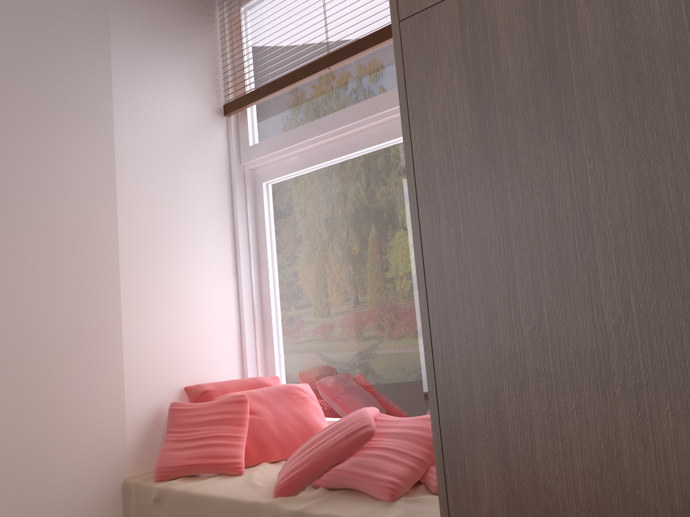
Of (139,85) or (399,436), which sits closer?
(399,436)

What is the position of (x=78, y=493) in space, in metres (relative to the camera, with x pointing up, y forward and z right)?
(-0.86, 2.19, -0.98)

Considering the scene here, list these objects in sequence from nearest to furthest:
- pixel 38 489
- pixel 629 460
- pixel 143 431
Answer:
pixel 629 460
pixel 38 489
pixel 143 431

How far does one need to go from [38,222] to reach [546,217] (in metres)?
1.86

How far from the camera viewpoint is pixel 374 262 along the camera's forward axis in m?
2.47

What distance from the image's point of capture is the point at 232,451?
2.20 m

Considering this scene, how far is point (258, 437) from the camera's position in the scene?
7.58 ft

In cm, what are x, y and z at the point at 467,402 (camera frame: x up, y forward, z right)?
(-33, 138, 28)

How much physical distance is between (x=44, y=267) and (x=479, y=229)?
168cm

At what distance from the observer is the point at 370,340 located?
2.47m

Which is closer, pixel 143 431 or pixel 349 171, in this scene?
pixel 143 431

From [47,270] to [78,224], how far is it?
0.70 feet

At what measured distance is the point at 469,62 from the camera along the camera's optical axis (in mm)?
1402

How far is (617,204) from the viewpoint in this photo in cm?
118

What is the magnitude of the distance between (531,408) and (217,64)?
2.34 meters

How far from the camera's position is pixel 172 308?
256cm

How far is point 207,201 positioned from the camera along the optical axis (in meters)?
2.78

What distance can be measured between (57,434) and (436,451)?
149 centimetres

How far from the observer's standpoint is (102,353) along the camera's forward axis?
2.31 metres

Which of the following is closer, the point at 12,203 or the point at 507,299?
the point at 507,299

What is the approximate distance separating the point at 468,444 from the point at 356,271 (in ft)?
4.08

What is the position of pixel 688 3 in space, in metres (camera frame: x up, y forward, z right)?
(0.47, 1.11, 0.64)

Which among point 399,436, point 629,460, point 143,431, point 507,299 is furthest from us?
point 143,431
